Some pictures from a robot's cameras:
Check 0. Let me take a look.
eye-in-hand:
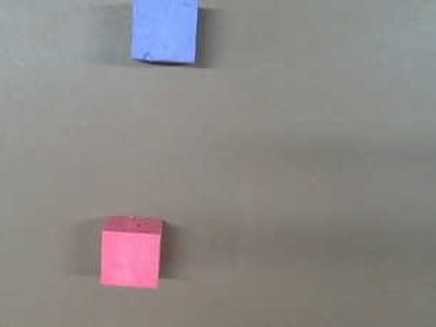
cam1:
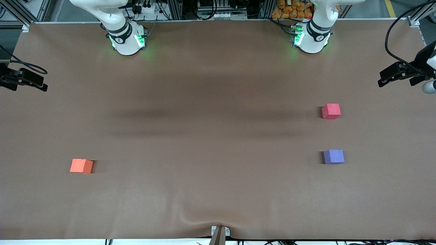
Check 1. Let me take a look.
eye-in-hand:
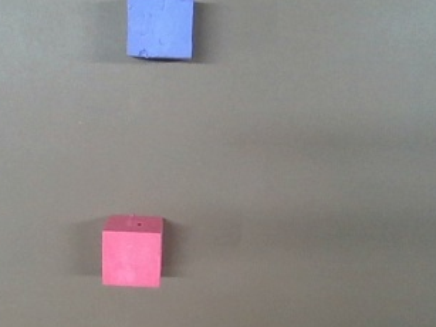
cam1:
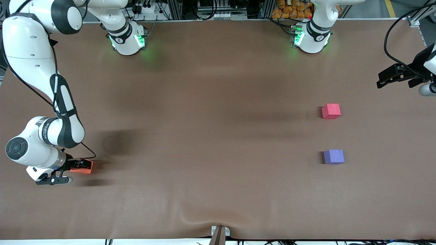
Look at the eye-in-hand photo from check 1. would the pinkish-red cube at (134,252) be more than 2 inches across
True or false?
true

